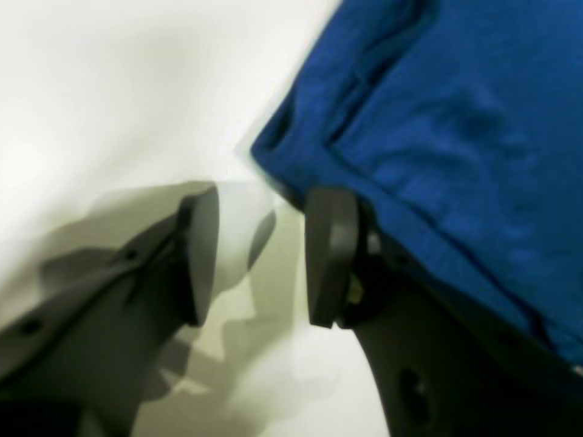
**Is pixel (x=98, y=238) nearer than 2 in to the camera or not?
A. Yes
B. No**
B. No

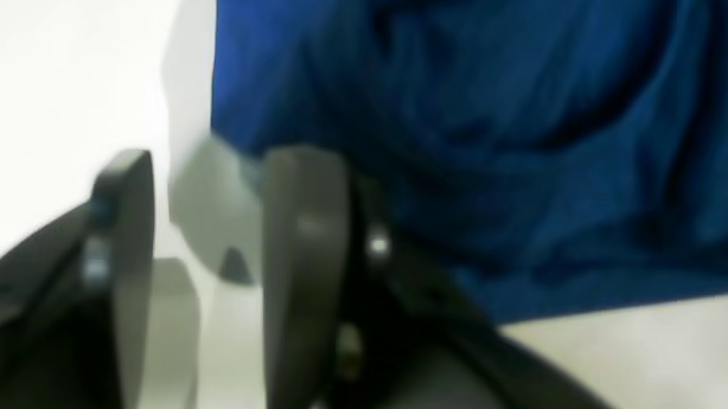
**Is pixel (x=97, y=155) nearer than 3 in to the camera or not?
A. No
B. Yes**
A. No

